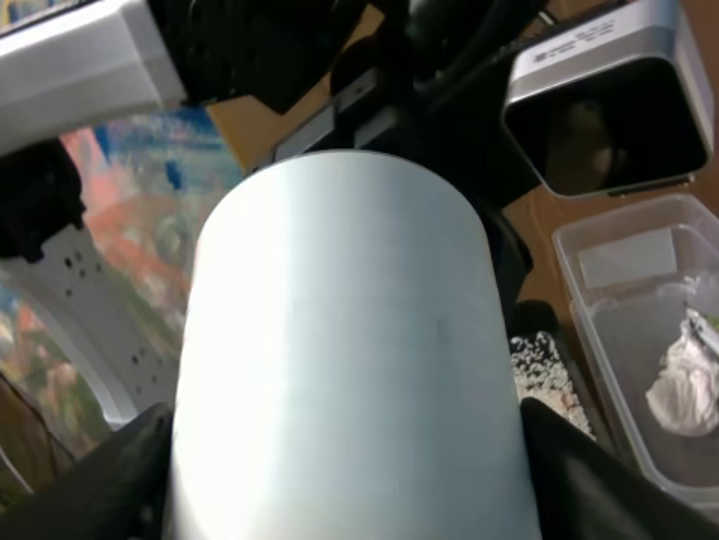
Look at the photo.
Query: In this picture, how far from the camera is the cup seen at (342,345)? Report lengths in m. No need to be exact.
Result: 0.08 m.
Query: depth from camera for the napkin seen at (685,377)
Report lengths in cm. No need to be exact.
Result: It's 41 cm away.
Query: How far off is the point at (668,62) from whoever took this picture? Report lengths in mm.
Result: Estimated at 114 mm.
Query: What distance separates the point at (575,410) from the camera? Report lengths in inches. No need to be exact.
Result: I'd estimate 18 in.
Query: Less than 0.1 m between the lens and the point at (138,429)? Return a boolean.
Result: True
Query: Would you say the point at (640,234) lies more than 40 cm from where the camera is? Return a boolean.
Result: True
